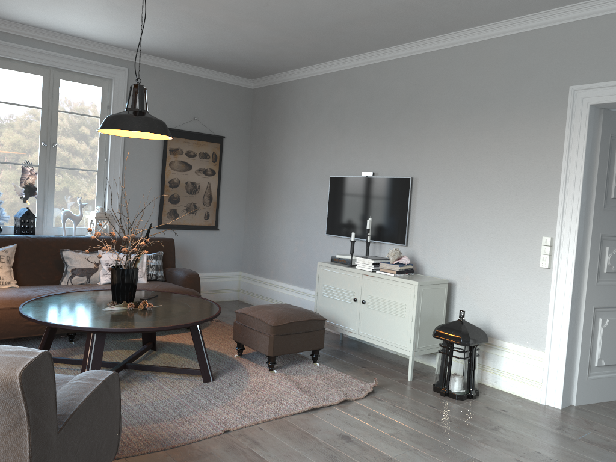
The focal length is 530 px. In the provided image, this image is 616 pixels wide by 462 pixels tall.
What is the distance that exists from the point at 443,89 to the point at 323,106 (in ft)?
4.96

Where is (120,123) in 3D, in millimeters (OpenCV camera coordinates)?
(-1200, -663, 3404)

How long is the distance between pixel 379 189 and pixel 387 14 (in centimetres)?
156

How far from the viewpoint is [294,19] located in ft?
14.0

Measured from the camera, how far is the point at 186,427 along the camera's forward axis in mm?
2926

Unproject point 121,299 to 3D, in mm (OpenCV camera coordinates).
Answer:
(-1263, 485, 3607)

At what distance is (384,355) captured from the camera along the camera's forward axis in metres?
4.68

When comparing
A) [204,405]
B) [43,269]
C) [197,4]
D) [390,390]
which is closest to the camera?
[204,405]

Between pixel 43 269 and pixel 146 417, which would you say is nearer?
pixel 146 417

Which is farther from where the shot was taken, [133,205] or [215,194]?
[215,194]

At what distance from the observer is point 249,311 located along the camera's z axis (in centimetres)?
412

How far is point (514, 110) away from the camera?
3.97 meters

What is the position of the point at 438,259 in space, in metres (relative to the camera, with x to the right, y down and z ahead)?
(1.09, 0.27, 4.47)

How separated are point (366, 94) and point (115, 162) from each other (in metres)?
2.70

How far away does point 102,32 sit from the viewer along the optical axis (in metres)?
5.00

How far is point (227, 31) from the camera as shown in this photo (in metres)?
4.70

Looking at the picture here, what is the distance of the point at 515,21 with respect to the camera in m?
3.92

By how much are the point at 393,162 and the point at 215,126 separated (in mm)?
2476

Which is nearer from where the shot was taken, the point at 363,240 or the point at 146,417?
the point at 146,417

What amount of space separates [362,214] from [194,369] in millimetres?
2219

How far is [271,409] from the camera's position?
3265mm

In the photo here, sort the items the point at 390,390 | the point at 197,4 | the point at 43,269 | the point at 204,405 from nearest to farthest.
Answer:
the point at 204,405, the point at 390,390, the point at 197,4, the point at 43,269

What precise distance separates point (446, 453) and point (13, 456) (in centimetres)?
214
